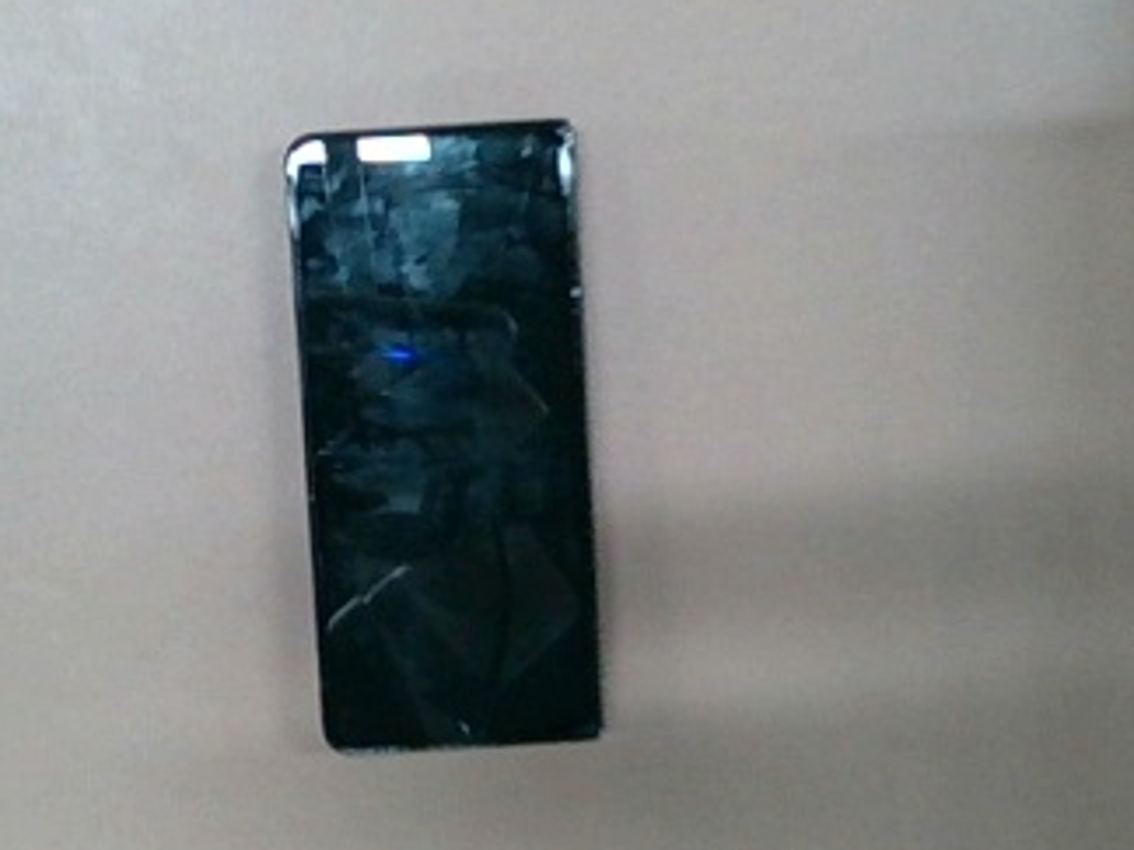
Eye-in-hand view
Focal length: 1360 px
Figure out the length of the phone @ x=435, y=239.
15.6 centimetres
